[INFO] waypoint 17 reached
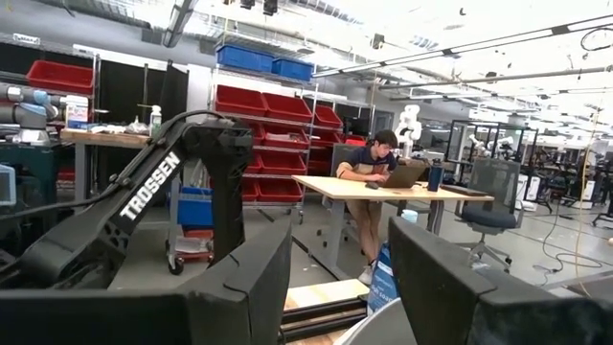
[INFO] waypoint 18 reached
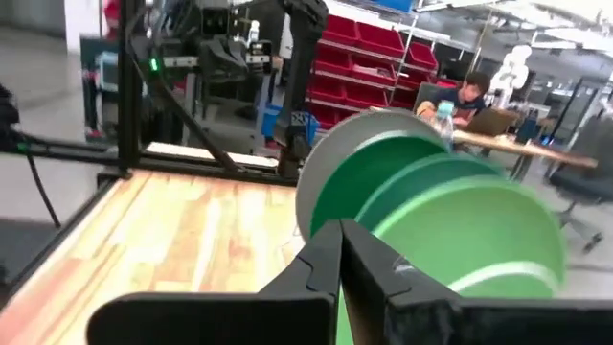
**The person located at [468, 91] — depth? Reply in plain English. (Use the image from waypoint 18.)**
The person located at [468, 91] sits 2.67 m from the camera.

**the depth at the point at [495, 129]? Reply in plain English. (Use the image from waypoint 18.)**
The point at [495, 129] is at a depth of 2.52 m.

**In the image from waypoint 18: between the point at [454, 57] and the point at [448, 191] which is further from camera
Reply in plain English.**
Of the point at [454, 57] and the point at [448, 191], the one sitting further away is the point at [454, 57].

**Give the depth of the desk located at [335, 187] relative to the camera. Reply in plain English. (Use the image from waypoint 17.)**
The camera sees the desk located at [335, 187] at a depth of 2.40 m.

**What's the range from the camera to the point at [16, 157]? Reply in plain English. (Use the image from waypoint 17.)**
Measured from the camera, the point at [16, 157] is 1.68 m away.

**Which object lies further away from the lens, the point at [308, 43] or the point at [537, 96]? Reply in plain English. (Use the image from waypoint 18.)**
Between the point at [537, 96] and the point at [308, 43], the one that lies farther from the camera is the point at [537, 96].

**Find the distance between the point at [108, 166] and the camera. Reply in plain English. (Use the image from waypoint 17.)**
The distance from the camera to the point at [108, 166] comes out to 2.70 m.

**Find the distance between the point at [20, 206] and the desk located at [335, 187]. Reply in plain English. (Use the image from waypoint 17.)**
The desk located at [335, 187] lies at a distance from the point at [20, 206] of about 1.97 m.

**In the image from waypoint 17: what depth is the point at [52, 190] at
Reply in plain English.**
The distance from the camera to the point at [52, 190] comes out to 1.78 m.

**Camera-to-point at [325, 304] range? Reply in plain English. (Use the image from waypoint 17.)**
The depth of the point at [325, 304] is 0.71 m.

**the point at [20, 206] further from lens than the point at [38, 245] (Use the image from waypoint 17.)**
Yes.

